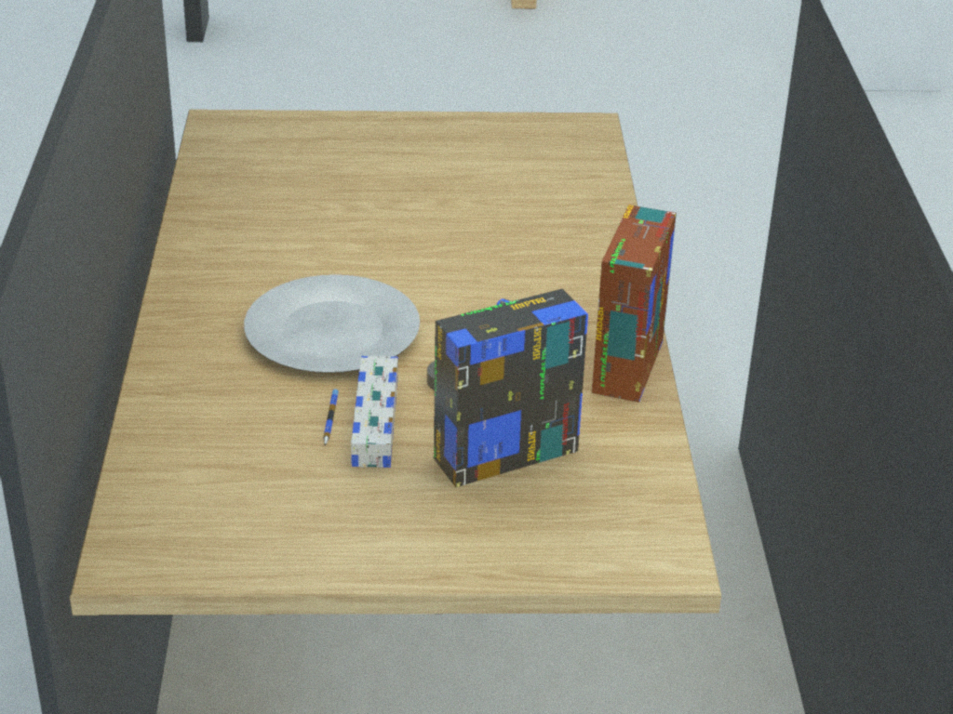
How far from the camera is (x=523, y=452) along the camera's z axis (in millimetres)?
2023

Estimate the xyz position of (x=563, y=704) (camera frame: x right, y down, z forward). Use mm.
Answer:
(138, 551, 2693)

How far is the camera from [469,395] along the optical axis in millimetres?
1934

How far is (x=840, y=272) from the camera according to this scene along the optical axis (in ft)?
8.103

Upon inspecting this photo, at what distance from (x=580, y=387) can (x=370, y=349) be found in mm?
342

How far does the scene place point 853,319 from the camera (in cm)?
239.6

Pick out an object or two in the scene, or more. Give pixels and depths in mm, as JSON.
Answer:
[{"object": "plate", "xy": [330, 323], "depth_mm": 2277}]

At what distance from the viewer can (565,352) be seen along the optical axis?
1967 mm

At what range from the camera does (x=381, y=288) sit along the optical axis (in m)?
2.332

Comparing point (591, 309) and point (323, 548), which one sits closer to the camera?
point (323, 548)

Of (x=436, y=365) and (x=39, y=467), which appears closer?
(x=39, y=467)

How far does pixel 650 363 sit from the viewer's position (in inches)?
85.87

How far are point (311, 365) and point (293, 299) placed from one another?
16.5cm

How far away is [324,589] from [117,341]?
61.1cm

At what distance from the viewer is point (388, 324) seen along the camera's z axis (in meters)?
2.272

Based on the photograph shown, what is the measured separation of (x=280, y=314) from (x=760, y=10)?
3051mm

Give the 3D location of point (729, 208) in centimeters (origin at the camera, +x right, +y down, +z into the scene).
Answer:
(59.5, -35.0, 400.5)

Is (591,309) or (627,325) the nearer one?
(627,325)
